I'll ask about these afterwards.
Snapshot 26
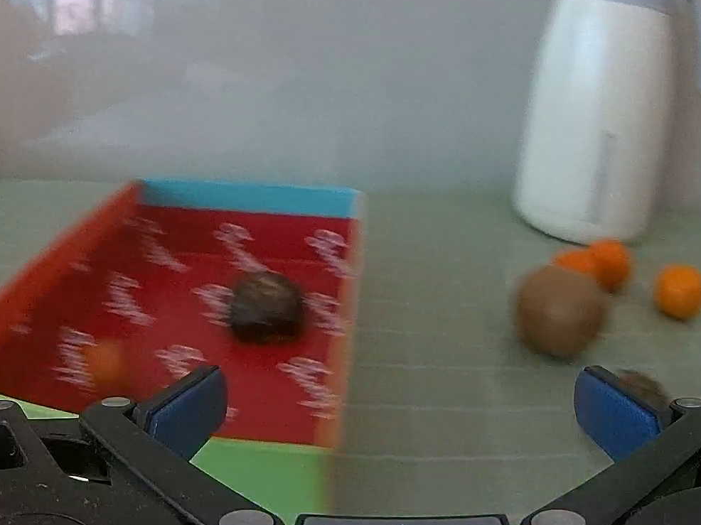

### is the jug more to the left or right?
right

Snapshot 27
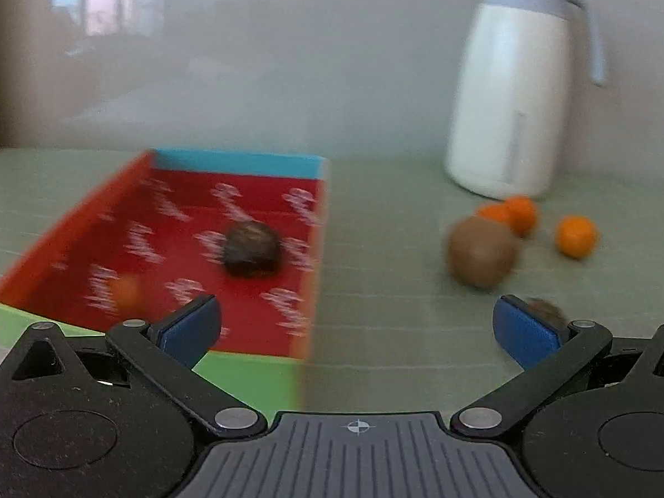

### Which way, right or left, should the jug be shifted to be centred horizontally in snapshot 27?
left

